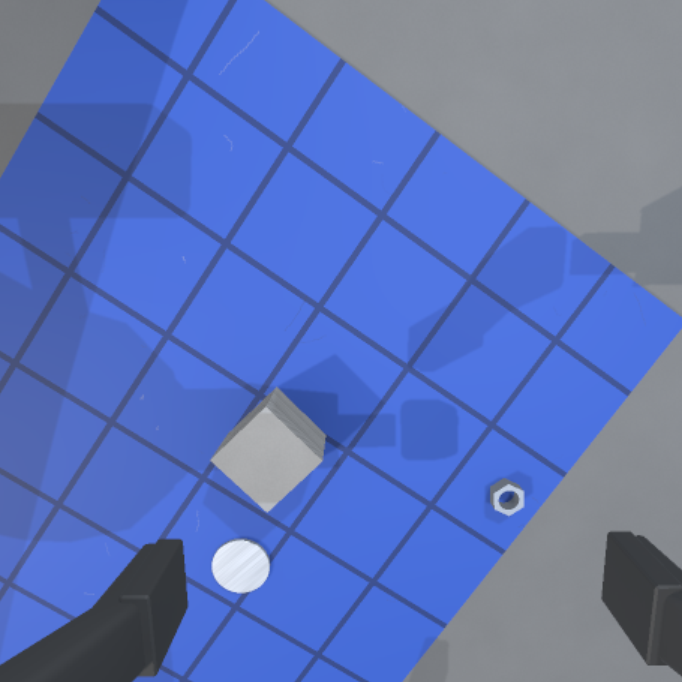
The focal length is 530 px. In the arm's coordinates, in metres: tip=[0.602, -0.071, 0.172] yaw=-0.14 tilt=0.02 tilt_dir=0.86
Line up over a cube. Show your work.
Cube: pixel (270, 450)
Spot straight below the gripper: (377, 445)
Offset right in the picture ≈ -0.041 m
Offset up in the picture ≈ 0.010 m
Picture right, in the arm's axes = (cos(yaw), sin(yaw)) = (cos(-0.14), sin(-0.14)) = (0.990, -0.140)
Picture up, in the arm's axes = (-sin(yaw), cos(yaw)) = (0.140, 0.990)
Move = offset right * picture right + offset up * picture up = -0.041 * (0.990, -0.140) + 0.010 * (0.140, 0.990) = (-0.039, 0.016) m
Goal = tip + move = (0.602, -0.071) + (-0.039, 0.016) = (0.563, -0.055) m
Distance to move = sqrt((-0.039)^2 + 0.016^2) = 0.042 m
Lined up before moving (within 0.02 m)? 0.042 >= 0.02, so no
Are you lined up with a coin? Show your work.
Coin: pixel (240, 565)
Spot straight below the gripper: (377, 445)
Offset right in the picture ≈ -0.061 m
Offset up in the picture ≈ -0.054 m
Picture right, in the arm's axes = (cos(yaw), sin(yaw)) = (cos(-0.14), sin(-0.14)) = (0.990, -0.140)
Picture up, in the arm's axes = (-sin(yaw), cos(yaw)) = (0.140, 0.990)
Move = offset right * picture right + offset up * picture up = -0.061 * (0.990, -0.140) + (-0.054) * (0.140, 0.990) = (-0.068, -0.045) m
Goal = tip + move = (0.602, -0.071) + (-0.068, -0.045) = (0.534, -0.116) m
Distance to move = sqrt((-0.068)^2 + (-0.045)^2) = 0.082 m
Lined up (within 0.02 m)? 0.082 >= 0.02, so no
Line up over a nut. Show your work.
Nut: pixel (505, 505)
Spot straight below the gripper: (377, 445)
Offset right in the picture ≈ 0.056 m
Offset up in the picture ≈ -0.027 m
Picture right, in the arm's axes = (cos(yaw), sin(yaw)) = (cos(-0.14), sin(-0.14)) = (0.990, -0.140)
Picture up, in the arm's axes = (-sin(yaw), cos(yaw)) = (0.140, 0.990)
Move = offset right * picture right + offset up * picture up = 0.056 * (0.990, -0.140) + (-0.027) * (0.140, 0.990) = (0.052, -0.035) m
Goal = tip + move = (0.602, -0.071) + (0.052, -0.035) = (0.654, -0.106) m
Distance to move = sqrt(0.052^2 + (-0.035)^2) = 0.063 m
Lined up before moving (within 0.02 m)? 0.063 >= 0.02, so no
